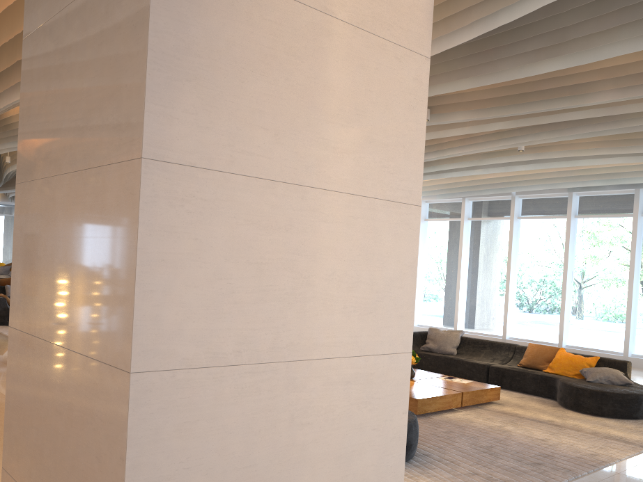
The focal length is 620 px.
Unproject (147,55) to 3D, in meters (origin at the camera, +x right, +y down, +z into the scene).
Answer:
(-0.50, -0.53, 1.83)

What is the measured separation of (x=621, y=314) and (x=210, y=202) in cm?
1220

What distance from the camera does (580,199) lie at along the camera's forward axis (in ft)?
43.0

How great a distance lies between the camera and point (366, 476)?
243cm

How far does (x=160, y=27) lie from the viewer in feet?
6.09

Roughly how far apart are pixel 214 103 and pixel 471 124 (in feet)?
22.3

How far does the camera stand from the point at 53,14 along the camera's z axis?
8.17 feet

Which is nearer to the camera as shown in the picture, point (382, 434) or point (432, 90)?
point (382, 434)

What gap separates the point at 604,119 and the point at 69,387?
7253 mm

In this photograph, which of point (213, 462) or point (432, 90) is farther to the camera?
point (432, 90)

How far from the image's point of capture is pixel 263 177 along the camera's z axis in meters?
2.10

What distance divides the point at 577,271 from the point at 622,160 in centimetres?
397

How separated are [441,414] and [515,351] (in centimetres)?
290

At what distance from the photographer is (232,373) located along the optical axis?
2016 millimetres

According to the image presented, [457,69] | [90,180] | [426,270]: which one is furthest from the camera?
[426,270]

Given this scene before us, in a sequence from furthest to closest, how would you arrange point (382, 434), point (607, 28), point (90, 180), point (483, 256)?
point (483, 256)
point (607, 28)
point (382, 434)
point (90, 180)

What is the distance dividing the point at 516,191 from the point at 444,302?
140 inches

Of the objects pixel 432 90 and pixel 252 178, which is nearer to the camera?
pixel 252 178

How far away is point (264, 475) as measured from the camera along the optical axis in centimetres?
210

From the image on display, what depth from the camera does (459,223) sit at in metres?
15.4

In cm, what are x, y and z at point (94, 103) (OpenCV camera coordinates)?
(-75, -45, 211)

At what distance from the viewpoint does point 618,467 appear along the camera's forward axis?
17.1ft

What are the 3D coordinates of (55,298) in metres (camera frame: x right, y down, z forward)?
(-0.98, 0.21, 2.30)
